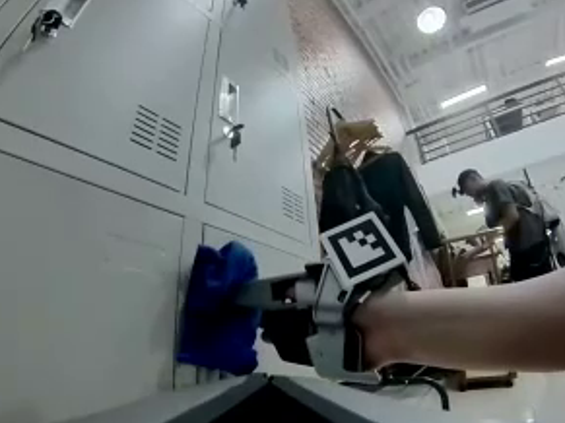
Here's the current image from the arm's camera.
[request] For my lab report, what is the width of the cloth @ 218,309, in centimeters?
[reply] 8.2cm
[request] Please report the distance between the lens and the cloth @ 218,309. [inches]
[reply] 12.3in
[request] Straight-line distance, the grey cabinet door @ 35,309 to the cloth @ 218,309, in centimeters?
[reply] 17.8cm
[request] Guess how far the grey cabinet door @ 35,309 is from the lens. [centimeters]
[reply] 20.4cm
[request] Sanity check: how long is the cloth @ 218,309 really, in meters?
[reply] 0.141m
